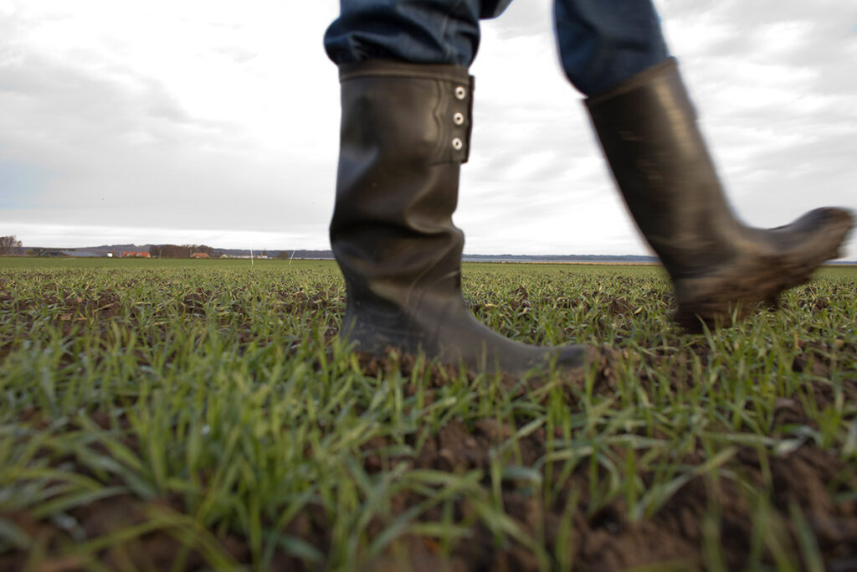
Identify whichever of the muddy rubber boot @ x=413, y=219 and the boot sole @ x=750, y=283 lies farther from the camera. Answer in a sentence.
When the muddy rubber boot @ x=413, y=219 and the boot sole @ x=750, y=283 are compared by camera distance, the farther is the boot sole.
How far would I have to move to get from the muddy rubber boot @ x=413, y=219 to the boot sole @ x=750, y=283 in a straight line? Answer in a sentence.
The straight-line distance between the muddy rubber boot @ x=413, y=219 and the boot sole @ x=750, y=283 is 42.1 cm.
